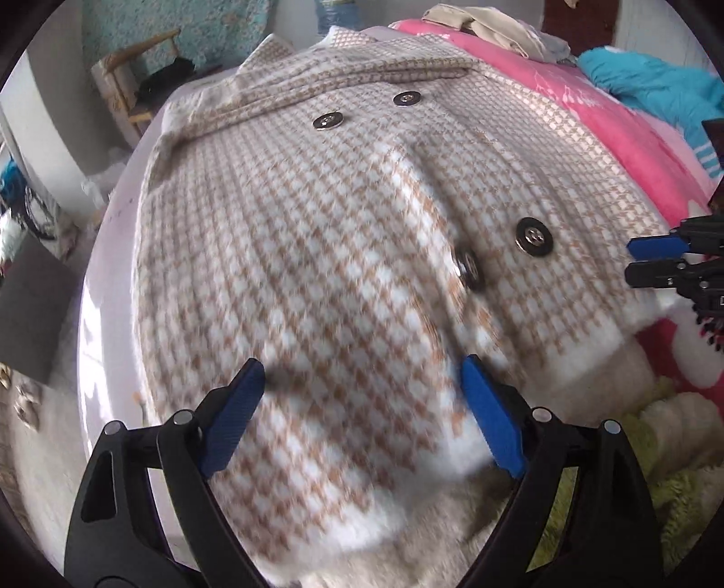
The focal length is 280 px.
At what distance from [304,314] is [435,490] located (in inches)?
3.89

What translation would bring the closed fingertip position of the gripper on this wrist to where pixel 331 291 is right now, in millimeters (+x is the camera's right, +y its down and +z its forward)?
(-15, -33, 2)

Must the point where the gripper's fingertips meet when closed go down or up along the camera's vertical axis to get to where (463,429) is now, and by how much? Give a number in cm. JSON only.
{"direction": "down", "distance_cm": 2.2}

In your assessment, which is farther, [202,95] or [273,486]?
[202,95]

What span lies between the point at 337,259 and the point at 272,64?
1.239 ft

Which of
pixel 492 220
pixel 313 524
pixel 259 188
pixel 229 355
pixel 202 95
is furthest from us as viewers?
pixel 202 95

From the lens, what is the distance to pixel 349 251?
0.467 feet

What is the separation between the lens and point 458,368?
108 millimetres

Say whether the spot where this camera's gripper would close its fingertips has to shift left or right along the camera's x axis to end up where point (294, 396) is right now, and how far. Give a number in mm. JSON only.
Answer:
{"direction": "left", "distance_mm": 29}

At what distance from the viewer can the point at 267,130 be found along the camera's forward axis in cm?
21.5

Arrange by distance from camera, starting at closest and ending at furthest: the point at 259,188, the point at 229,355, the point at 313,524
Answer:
the point at 313,524
the point at 229,355
the point at 259,188

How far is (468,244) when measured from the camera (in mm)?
133

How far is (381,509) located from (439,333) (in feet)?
0.266

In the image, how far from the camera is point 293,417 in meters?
0.107

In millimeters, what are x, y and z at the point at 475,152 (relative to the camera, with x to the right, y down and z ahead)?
(81, -99, 174)

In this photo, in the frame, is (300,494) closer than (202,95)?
Yes

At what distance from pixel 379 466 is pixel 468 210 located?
0.138 m

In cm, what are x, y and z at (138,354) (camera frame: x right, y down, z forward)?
(-12.4, 3.6, 11.3)

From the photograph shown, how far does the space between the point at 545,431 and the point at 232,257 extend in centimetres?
16.1

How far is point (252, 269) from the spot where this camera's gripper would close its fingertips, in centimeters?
7.4

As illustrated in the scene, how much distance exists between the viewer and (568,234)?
0.143m

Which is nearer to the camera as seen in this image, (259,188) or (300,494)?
(300,494)

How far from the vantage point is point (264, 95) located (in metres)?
0.240

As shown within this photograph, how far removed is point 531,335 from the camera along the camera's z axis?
0.115m

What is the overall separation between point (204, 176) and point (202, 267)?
100mm

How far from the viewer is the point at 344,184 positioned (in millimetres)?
161

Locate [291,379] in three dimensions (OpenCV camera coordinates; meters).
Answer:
(-0.032, 0.039, 0.113)
